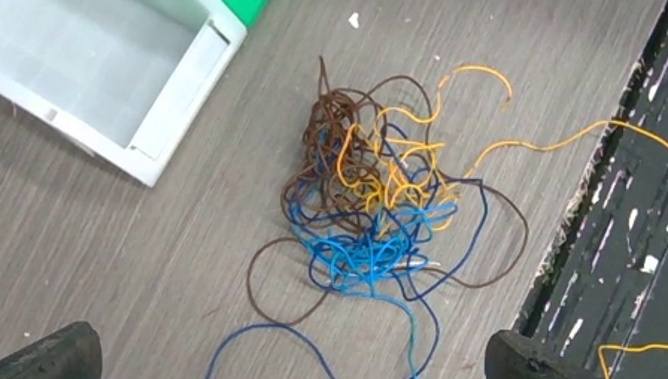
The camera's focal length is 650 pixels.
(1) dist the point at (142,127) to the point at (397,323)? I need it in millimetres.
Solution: around 207 millimetres
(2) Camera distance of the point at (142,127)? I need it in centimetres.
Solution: around 39.5 centimetres
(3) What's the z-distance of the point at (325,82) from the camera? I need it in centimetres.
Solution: around 45.5 centimetres
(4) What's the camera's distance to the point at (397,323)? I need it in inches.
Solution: around 16.9 inches
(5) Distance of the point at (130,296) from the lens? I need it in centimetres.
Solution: around 41.8 centimetres
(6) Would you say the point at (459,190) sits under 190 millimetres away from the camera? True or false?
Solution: false
